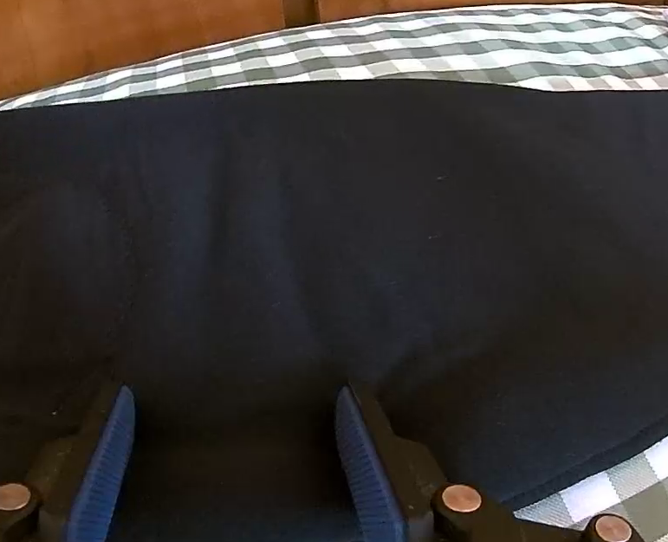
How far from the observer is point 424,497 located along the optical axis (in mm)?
82

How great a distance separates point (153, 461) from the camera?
4.46 inches

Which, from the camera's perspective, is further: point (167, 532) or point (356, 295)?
point (356, 295)

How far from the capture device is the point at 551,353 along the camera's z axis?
135 millimetres

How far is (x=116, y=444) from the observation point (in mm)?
97

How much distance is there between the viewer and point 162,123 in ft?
0.612

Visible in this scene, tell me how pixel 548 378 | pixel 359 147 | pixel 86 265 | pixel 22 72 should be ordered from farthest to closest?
pixel 22 72 > pixel 359 147 > pixel 86 265 > pixel 548 378

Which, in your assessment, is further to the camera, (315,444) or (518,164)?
(518,164)

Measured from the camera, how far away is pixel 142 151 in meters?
0.179

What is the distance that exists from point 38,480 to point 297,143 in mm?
140

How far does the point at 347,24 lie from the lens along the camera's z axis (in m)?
0.305

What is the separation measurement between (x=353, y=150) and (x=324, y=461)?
0.108 metres

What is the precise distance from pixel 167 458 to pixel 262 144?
11.2 cm

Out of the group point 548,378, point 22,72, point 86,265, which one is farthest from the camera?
point 22,72

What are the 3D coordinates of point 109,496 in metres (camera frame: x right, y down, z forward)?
(-0.040, 0.043, 0.087)

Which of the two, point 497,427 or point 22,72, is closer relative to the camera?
point 497,427

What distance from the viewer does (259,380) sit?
130 millimetres

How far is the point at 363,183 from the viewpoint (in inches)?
6.77

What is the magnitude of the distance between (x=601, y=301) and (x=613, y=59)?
0.697 ft

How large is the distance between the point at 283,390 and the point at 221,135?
10.0 cm

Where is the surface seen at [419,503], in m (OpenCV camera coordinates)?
(0.015, 0.038, 0.081)

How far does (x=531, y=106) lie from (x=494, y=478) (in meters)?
0.157

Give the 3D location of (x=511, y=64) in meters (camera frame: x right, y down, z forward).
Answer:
(0.101, -0.110, 0.265)
